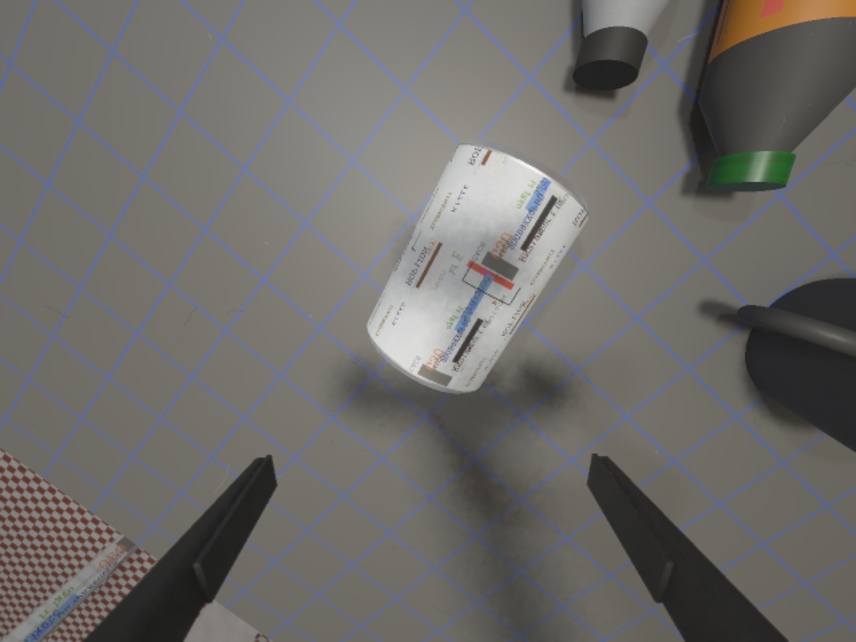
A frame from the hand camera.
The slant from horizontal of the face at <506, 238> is 4°.
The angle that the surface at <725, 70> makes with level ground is 79°.
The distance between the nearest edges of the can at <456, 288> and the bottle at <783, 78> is 7 cm.
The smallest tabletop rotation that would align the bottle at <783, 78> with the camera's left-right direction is 85°.
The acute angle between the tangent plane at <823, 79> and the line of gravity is 62°.
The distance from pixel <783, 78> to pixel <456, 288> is 16 cm.
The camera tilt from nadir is 15°.
